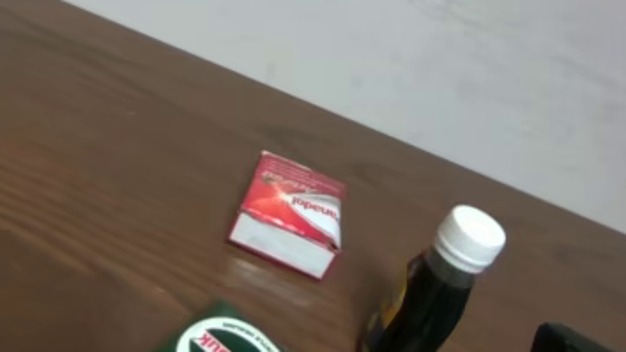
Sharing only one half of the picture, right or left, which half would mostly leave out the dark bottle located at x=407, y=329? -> left
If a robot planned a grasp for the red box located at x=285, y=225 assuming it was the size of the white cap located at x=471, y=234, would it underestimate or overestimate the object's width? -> underestimate
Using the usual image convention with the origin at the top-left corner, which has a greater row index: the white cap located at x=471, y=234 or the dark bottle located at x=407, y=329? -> the dark bottle
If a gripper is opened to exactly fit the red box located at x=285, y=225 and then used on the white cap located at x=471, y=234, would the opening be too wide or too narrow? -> too wide
